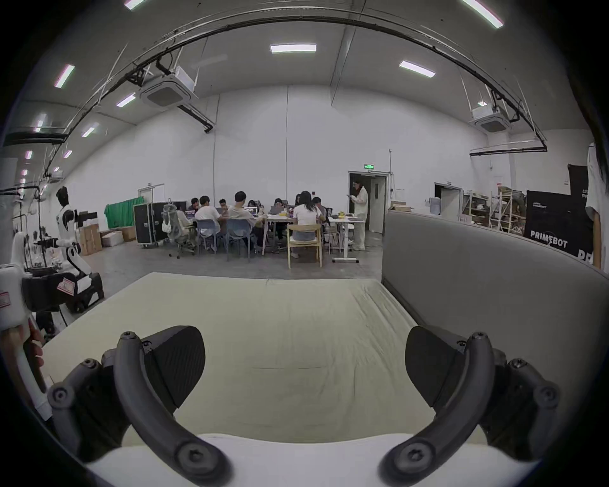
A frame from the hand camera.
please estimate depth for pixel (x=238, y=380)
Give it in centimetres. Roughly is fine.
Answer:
46
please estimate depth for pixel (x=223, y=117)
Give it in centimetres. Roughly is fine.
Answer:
502
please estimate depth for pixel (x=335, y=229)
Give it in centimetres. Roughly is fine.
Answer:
374
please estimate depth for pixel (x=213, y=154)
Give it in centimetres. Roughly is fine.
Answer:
533
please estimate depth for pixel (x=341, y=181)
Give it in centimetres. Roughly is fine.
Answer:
570
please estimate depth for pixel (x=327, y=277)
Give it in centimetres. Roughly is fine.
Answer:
257
